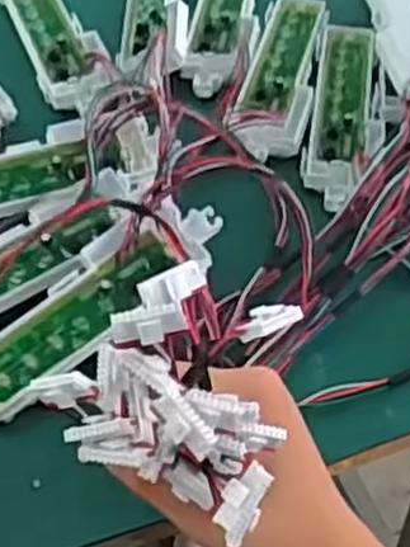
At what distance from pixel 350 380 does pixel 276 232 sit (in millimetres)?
107

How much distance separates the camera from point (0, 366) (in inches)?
17.69

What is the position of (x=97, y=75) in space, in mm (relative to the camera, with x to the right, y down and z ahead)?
(-66, -121, 595)

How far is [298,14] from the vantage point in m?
0.624

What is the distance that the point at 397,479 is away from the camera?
39.64 inches

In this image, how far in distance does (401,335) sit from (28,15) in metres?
0.343

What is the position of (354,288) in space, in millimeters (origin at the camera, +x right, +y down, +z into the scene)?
(79, 8, 470)

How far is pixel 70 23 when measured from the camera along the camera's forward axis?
0.632 m

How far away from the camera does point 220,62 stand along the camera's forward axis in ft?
1.948

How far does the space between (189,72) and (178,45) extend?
0.019 m

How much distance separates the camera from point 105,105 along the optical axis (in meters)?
0.544

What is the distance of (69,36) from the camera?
62.2 centimetres

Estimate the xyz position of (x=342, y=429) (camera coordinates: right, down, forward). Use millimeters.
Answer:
(68, 77, 431)

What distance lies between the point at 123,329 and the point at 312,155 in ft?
0.907

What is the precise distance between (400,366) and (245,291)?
0.091 meters

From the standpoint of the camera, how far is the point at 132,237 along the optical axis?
47.7cm

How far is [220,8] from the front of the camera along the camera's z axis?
638mm
